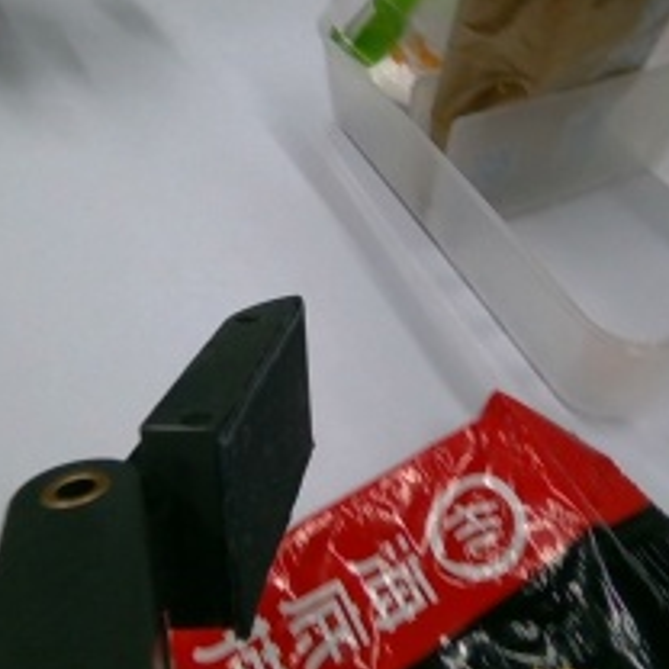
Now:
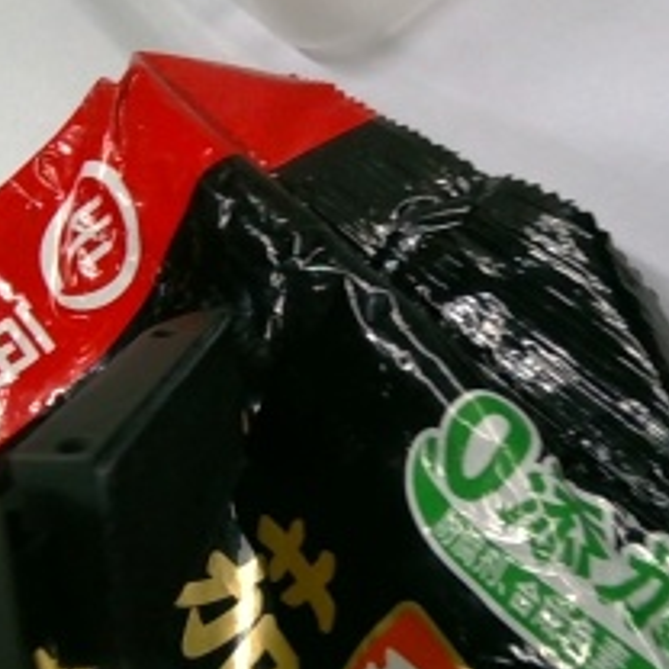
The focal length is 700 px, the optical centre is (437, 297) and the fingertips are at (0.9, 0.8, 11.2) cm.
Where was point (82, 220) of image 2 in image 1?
[470, 510]
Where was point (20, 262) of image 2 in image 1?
[412, 524]
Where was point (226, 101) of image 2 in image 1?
[567, 459]
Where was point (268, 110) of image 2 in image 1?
[588, 472]
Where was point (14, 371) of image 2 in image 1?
[409, 612]
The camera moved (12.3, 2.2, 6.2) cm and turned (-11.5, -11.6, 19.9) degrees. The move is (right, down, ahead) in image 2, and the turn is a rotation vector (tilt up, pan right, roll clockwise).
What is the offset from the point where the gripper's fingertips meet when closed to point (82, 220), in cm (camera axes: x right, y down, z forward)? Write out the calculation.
In image 1: (470, 510)
Lens distortion: small
Corrected for the turn = (470, 510) rotated by (11.5, 11.6, -19.9) degrees = (657, 323)
Disparity in x = 657 - 82 = 575 px
Pixels from centre = 657 - 437 = 220 px
Depth = (focal length · move right - pixels from centre · move ahead) / disparity = (700 · 12.3 - 220 · 6.2) / 575 = (8610 - 1364) / 575 = 7246 / 575 = 12.6 cm
Right of the camera = (x - centre x) · depth / focal length = (82 - 437) · 12.6 / 700 = -6.4 cm
Down from the camera = (y - centre y) · depth / focal length = (220 - 297) · 12.6 / 700 = -1.4 cm
From the fingertips = (right, down, depth) - fingertips = (-6.4, -1.4, 12.6) - (0.9, 0.8, 11.2) = (-7.3, -2.2, 1.4) cm
Between the fingers? no
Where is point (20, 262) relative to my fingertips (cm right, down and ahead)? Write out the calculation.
In image 1: (412, 524)
Lens distortion: small
Corrected for the turn = (412, 524) rotated by (11.5, 11.6, -19.9) degrees = (604, 353)
Disparity in x = 604 - 20 = 584 px
Pixels from centre = 604 - 437 = 167 px
Depth = (focal length · move right - pixels from centre · move ahead) / disparity = (700 · 12.3 - 167 · 6.2) / 584 = (8610 - 1035.4) / 584 = 7574.6 / 584 = 13.0 cm
Right of the camera = (x - centre x) · depth / focal length = (20 - 437) · 13.0 / 700 = -7.7 cm
Down from the camera = (y - centre y) · depth / focal length = (262 - 297) · 13.0 / 700 = -0.7 cm
From the fingertips = (right, down, depth) - fingertips = (-7.7, -0.7, 13.0) - (0.9, 0.8, 11.2) = (-8.6, -1.5, 1.8) cm
Between the fingers? no
